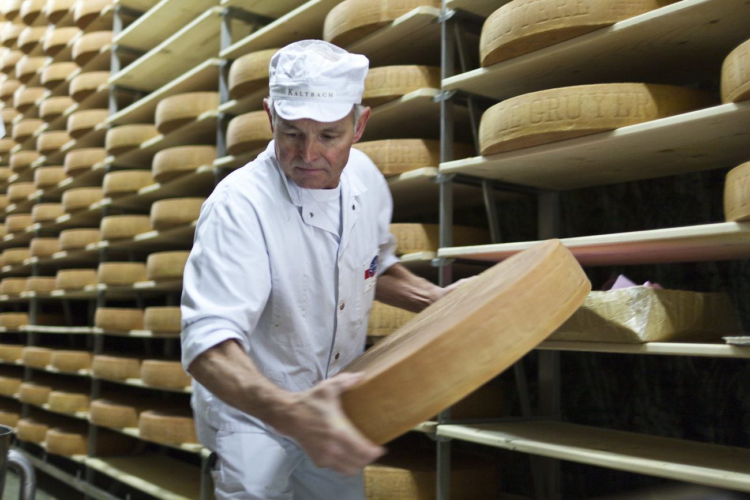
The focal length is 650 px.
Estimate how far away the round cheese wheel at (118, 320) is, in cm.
380.7
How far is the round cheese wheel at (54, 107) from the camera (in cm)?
498.0
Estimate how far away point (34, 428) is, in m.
4.684
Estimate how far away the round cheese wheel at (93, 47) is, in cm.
453.9
